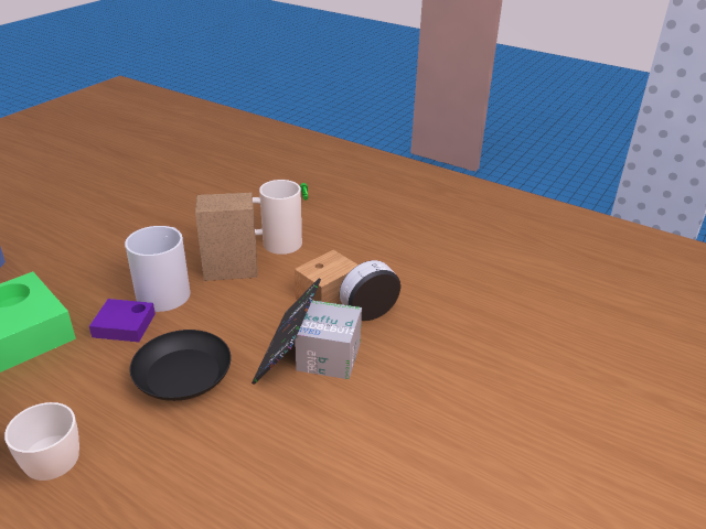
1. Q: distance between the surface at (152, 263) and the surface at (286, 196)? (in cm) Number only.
27.2
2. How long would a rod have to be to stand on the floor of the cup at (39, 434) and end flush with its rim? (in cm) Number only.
4.7
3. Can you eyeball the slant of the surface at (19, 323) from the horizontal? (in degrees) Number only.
1
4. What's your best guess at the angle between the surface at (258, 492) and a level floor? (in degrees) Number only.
0
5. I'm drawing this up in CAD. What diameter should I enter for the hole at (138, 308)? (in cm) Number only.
2.0
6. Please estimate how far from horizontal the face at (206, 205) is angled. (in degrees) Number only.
1
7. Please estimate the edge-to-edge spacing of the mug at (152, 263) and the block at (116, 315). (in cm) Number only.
0.5
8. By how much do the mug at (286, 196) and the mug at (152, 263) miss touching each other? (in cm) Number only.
10.3
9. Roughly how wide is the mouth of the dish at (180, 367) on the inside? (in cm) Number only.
12.3
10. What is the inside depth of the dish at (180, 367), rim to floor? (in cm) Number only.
2.0
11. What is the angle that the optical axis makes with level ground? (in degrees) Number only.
35
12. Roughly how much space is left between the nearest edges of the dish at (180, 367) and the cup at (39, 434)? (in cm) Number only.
8.5
